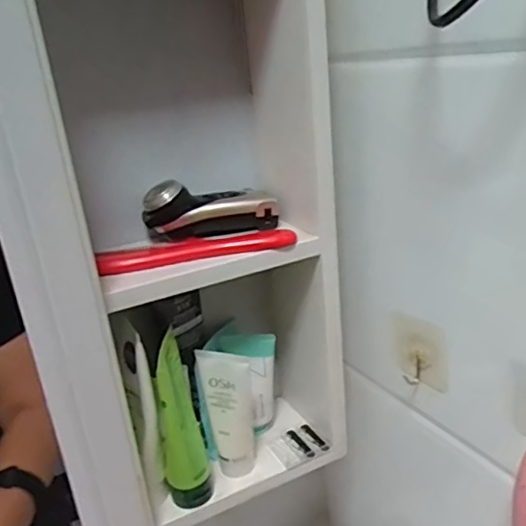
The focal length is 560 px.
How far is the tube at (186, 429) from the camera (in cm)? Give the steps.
Edges: (165, 333), (200, 506)
Actual span ≈ 14.9 cm
Span in pixels = √((200 − 165)² + (506 − 333)²) = 177 px
Distance from the camera = focal length × actual span / span in pixels = 560 × 14.9 / 177 = 47.1 cm
